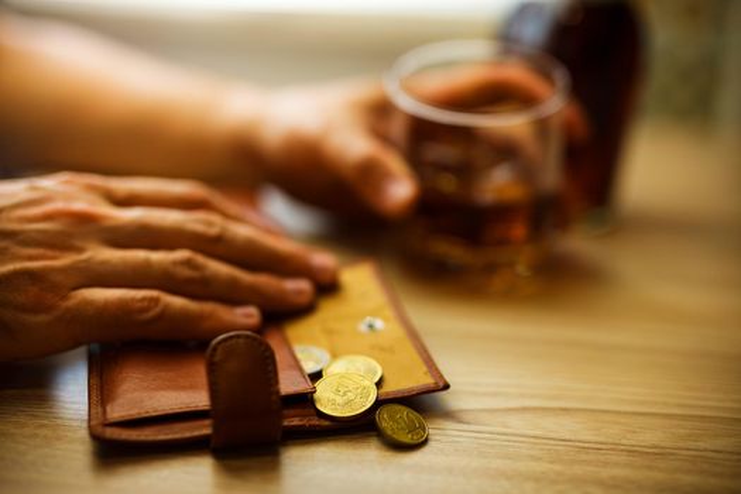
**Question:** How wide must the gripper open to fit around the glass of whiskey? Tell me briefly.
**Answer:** To fit around the glass of whiskey, the fingers should spread 67 mm.

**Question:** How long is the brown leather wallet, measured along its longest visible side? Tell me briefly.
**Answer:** The actual length of the brown leather wallet is close to 116 mm.

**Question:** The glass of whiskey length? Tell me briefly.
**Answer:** The length of the glass of whiskey is about 102 mm.

